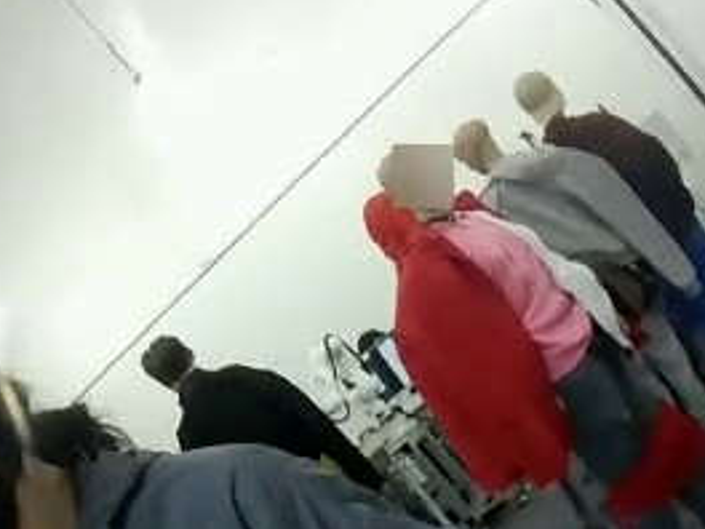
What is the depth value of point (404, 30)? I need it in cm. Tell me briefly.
The camera sees point (404, 30) at a depth of 490.5 cm.
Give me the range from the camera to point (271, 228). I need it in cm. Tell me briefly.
The estimated depth of point (271, 228) from the camera is 526.8 cm.
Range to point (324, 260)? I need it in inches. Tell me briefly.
Point (324, 260) sits 205.6 in from the camera.
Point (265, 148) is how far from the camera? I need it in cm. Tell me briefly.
The estimated depth of point (265, 148) from the camera is 519.3 cm.
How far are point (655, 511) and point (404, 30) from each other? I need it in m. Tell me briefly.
Point (404, 30) lies at a distance from point (655, 511) of about 3.204 m.
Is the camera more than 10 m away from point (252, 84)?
Nope
